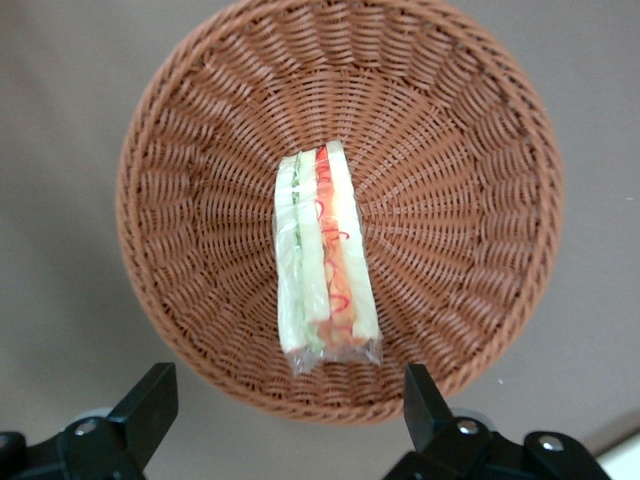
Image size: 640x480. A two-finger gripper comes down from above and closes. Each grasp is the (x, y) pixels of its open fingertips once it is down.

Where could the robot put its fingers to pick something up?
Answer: [[263, 264], [381, 241]]

